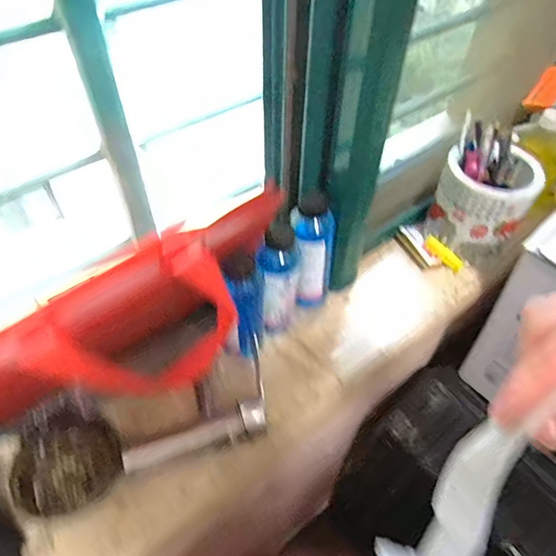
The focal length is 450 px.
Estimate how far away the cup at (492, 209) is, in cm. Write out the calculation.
Opposite edges: (516, 144), (451, 249)
Actual span ≈ 15.9 cm
Span in pixels = √((516 - 451)² + (249 - 144)²) = 123 px
Distance from the camera = focal length · actual span / span in pixels = 450 · 15.9 / 123 = 58.2 cm
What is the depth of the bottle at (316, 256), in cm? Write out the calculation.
Opposite edges: (311, 189), (319, 305)
Actual span ≈ 13.2 cm
Span in pixels = √((319 - 311)² + (305 - 189)²) = 116 px
Distance from the camera = focal length · actual span / span in pixels = 450 · 13.2 / 116 = 51.2 cm
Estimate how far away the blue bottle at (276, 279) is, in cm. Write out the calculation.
Opposite edges: (274, 222), (285, 329)
Actual span ≈ 11.6 cm
Span in pixels = √((285 - 274)² + (329 - 222)²) = 108 px
Distance from the camera = focal length · actual span / span in pixels = 450 · 11.6 / 108 = 48.3 cm
